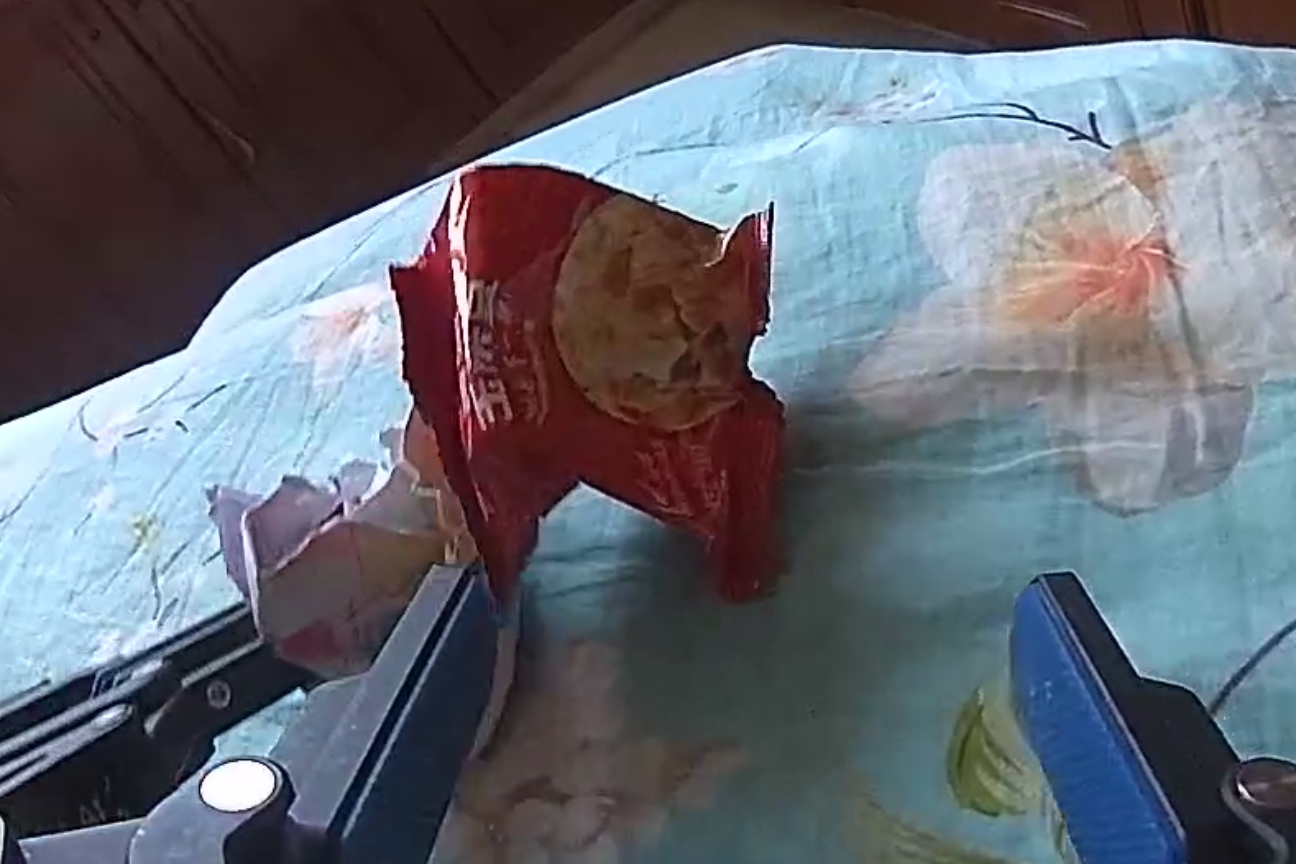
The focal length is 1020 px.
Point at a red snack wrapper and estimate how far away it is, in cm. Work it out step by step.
Location: (582, 326)
Opposite edges: (408, 383), (757, 381)
Apparent size = √((757 - 408)² + (383 - 381)²) = 349 px
Physical size ≈ 6.0 cm
Depth = focal length · physical size / apparent size = 1020 · 6.0 / 349 = 17.5 cm
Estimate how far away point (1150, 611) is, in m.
0.136
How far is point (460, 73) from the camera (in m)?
1.378
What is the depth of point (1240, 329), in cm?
15.8
